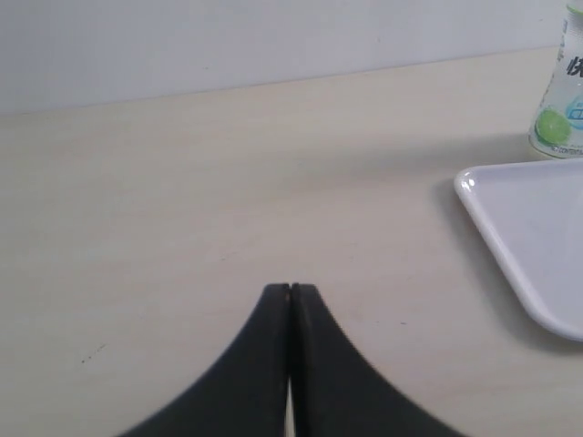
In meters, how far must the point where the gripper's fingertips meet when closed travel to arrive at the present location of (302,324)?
0.026

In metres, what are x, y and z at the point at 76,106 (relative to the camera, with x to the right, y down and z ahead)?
(-0.298, -0.127, 0.630)

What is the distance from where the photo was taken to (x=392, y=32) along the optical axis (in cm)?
63.8

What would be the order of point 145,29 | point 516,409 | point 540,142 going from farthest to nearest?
point 145,29
point 540,142
point 516,409

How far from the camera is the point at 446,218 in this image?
1.276 ft

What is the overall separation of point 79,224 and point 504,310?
14.36 inches

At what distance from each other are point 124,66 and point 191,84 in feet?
0.293

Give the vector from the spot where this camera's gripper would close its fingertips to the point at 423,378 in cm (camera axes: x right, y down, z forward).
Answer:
(8.0, 7.8, 15.7)

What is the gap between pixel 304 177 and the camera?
455 millimetres

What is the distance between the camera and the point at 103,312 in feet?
1.102

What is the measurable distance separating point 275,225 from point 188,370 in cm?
14.8

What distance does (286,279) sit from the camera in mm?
347

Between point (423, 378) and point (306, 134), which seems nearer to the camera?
point (423, 378)

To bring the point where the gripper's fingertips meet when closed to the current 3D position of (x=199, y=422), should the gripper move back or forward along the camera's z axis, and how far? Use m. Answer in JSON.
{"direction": "back", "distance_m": 0.060}

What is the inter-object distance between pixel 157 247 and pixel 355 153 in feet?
0.749

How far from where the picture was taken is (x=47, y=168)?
509mm

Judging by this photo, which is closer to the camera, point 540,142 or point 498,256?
point 498,256

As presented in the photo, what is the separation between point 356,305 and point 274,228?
0.108 m

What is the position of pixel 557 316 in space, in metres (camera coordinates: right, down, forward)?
(0.180, 0.079, 0.303)

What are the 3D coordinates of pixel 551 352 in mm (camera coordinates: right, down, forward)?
(163, 96, 283)

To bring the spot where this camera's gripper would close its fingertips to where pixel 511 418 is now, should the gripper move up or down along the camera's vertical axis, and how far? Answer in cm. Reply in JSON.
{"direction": "down", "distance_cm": 9.1}

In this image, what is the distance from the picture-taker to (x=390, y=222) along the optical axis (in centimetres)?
39.0

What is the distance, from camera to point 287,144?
51.1cm

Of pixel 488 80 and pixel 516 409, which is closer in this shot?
pixel 516 409

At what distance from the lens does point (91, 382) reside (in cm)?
29.1

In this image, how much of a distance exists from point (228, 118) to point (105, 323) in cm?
31.7

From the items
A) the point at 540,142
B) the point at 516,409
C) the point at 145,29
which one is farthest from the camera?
the point at 145,29
